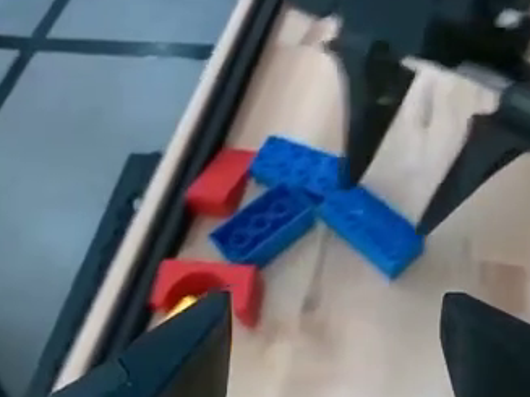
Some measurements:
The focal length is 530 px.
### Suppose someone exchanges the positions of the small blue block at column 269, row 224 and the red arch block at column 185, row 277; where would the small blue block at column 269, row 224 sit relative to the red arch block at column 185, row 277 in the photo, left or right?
Left

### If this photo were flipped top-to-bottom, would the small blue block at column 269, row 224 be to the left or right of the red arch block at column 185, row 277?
Right

